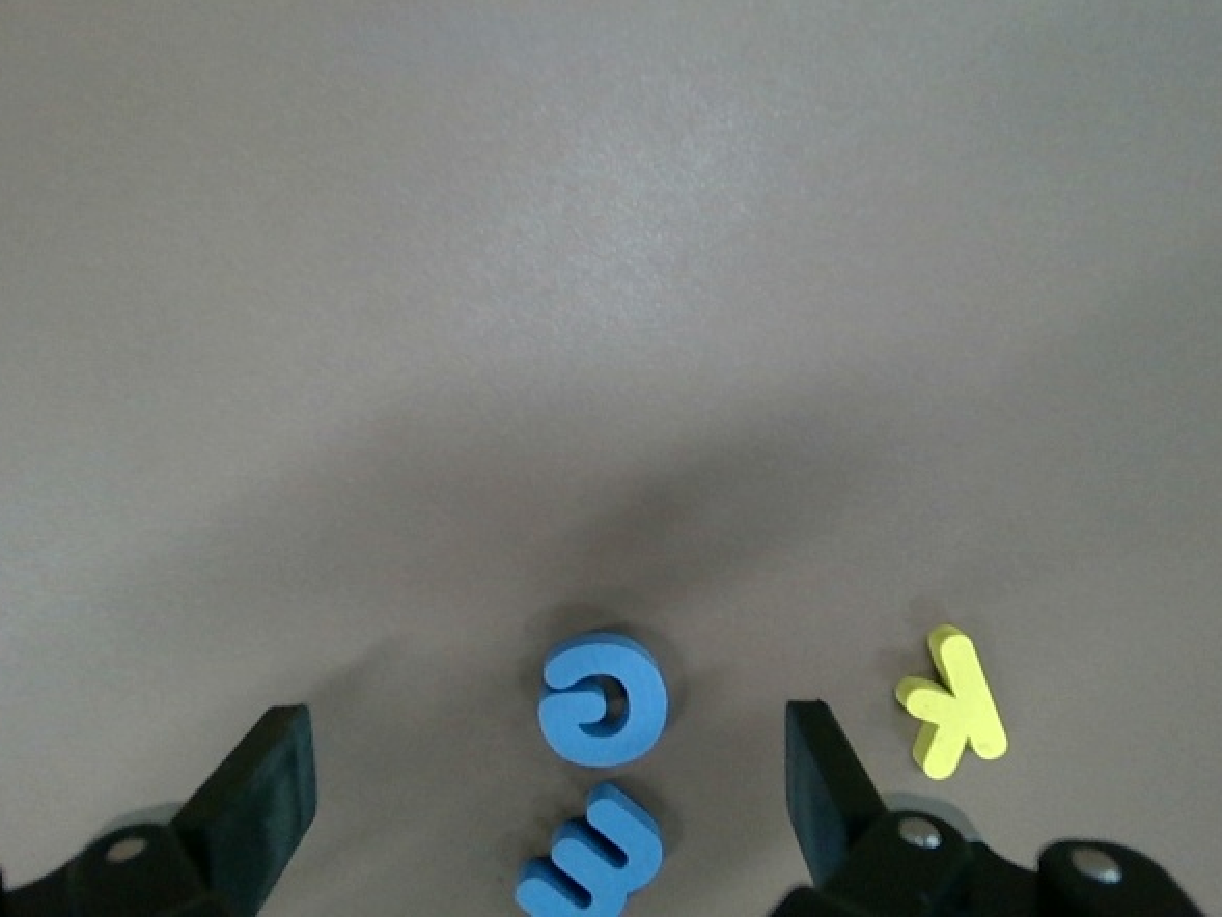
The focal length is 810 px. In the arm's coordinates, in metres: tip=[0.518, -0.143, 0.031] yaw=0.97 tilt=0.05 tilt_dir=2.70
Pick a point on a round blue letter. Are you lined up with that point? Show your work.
Round blue letter: pixel (604, 698)
Where the gripper would land: (558, 663)
Gap right in the picture ≈ 0.010 m
Gap up in the picture ≈ -0.010 m
Picture right, in the arm's axes = (cos(yaw), sin(yaw)) = (cos(0.97), sin(0.97)) = (0.565, 0.825)
Picture up, in the arm's axes = (-sin(yaw), cos(yaw)) = (-0.825, 0.565)
Move = gap right · picture right + gap up · picture up = 0.010 · (0.565, 0.825) + (-0.010) · (-0.825, 0.565) = (0.014, 0.003) m
Goal = tip + move = (0.518, -0.143) + (0.014, 0.003) = (0.532, -0.140) m
Distance to move = √(0.014² + 0.003²) = 0.014 m
Lined up (within 0.02 m)? 0.014 < 0.02, so yes
